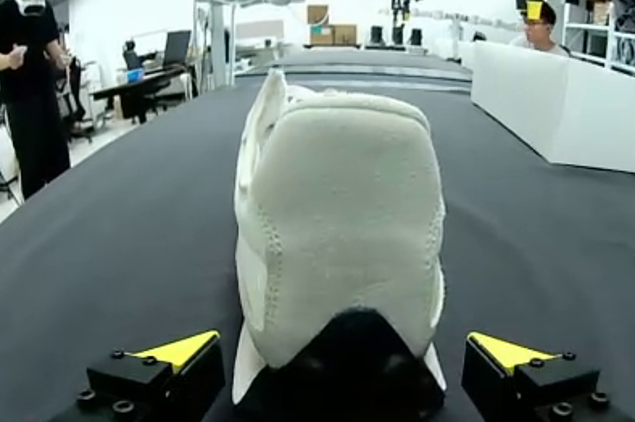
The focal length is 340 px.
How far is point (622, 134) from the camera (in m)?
0.344
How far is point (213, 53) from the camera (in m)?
1.899
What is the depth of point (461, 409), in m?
0.124
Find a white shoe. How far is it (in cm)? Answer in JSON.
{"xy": [340, 210], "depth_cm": 7.6}
